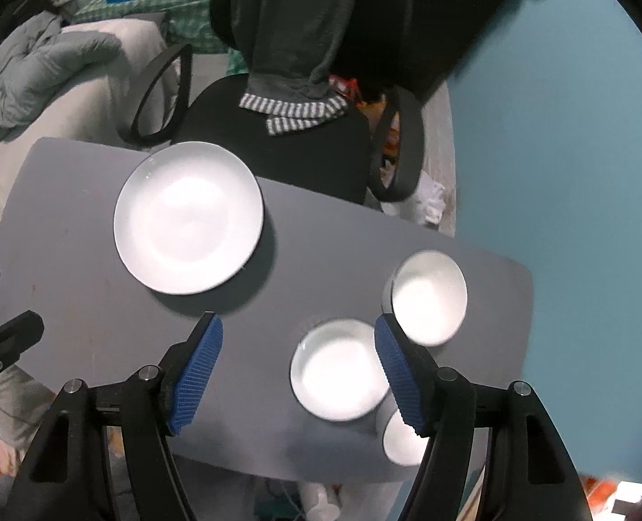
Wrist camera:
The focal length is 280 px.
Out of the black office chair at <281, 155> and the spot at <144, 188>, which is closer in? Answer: The spot at <144, 188>.
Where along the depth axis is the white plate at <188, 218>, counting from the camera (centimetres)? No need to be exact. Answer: 28cm.
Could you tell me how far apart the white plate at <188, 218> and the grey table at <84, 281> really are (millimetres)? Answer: 166mm.
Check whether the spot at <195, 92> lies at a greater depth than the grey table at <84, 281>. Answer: Yep.
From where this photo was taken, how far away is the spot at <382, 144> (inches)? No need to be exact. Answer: 23in.
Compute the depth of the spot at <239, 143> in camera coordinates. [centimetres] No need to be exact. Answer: 54cm.
